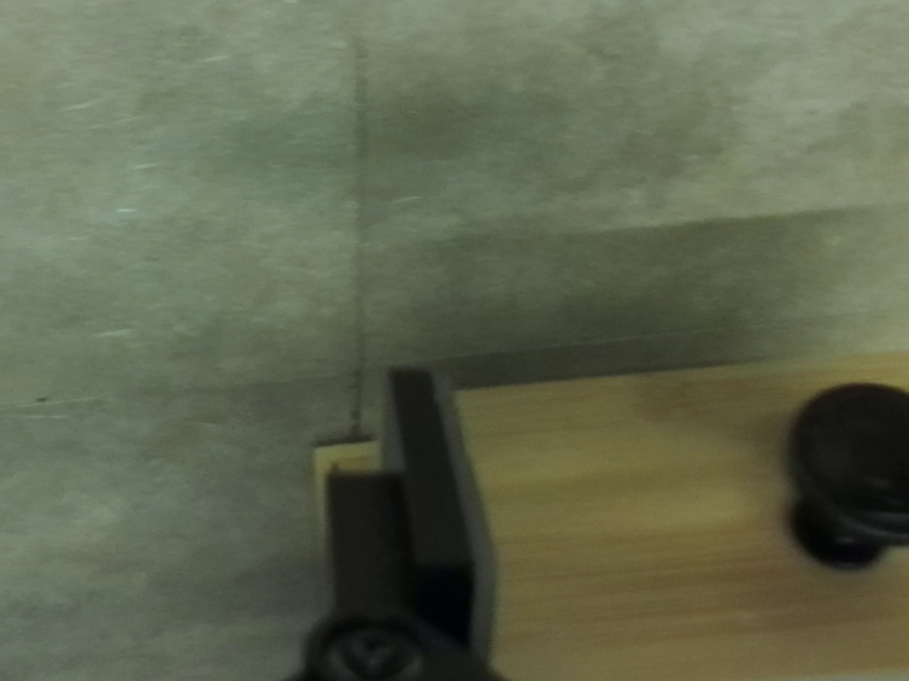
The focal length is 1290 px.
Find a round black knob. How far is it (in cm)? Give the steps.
Position in the image: (879, 451)
Endpoints: (880, 386), (887, 546)
Span in pixels = √((887 - 880)² + (546 - 386)²) = 160 px
Real span ≈ 2.8 cm
Distance from the camera = focal length · real span / span in pixels = 1290 · 2.8 / 160 = 22.6 cm
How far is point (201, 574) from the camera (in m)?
0.494
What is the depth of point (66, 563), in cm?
47.7
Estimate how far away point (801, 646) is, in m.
0.218
